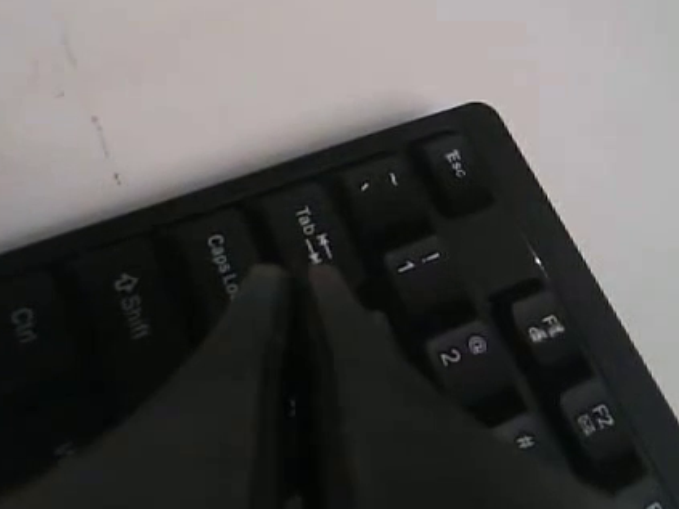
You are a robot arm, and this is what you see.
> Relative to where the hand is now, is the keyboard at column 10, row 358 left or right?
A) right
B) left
B) left
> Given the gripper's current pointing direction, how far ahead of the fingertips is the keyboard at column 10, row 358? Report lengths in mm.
16 mm
